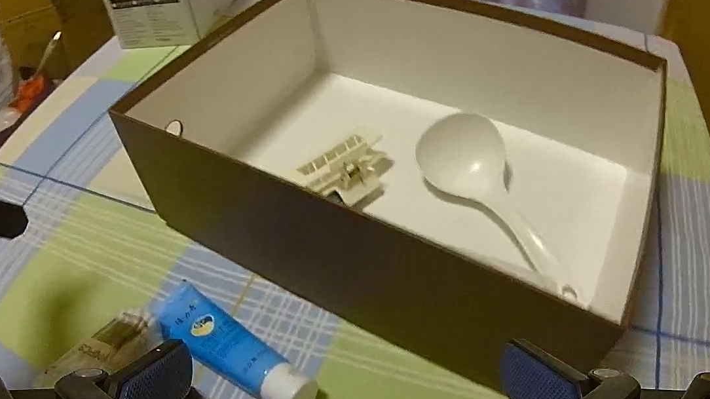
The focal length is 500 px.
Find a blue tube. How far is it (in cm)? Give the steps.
Position in the image: (217, 341)
Edges: (221, 375), (253, 334)
Size in the image = √((253 - 221)² + (375 - 334)²) = 52 px
Actual size ≈ 3.3 cm
Distance from the camera = focal length · actual size / size in the image = 500 · 3.3 / 52 = 31.7 cm
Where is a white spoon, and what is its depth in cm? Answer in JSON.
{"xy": [460, 154], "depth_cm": 38.3}
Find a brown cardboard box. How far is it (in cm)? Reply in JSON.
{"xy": [35, 10], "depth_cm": 97.3}
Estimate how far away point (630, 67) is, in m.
0.314
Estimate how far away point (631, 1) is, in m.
0.670
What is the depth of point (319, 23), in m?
0.459
